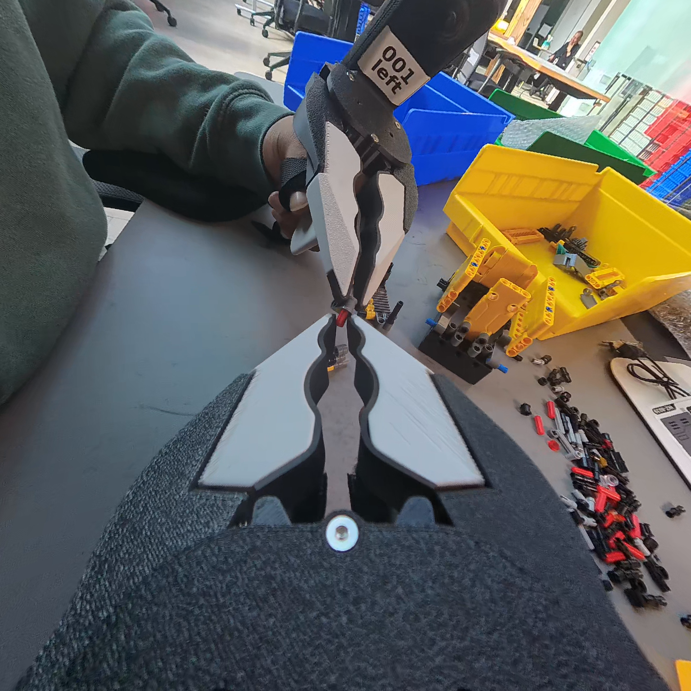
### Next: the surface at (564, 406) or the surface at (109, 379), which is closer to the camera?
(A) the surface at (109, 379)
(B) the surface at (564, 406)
(A) the surface at (109, 379)

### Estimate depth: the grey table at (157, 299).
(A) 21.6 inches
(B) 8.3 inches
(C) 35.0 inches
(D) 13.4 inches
(B) 8.3 inches

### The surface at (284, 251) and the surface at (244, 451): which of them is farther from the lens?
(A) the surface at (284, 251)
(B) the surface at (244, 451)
(A) the surface at (284, 251)

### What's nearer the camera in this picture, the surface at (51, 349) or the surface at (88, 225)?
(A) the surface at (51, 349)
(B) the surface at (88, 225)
(A) the surface at (51, 349)

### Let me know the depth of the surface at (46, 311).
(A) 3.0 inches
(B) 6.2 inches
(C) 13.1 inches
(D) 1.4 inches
(B) 6.2 inches

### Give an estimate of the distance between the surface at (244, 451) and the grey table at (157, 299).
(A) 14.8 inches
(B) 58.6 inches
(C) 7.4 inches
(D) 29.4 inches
(C) 7.4 inches

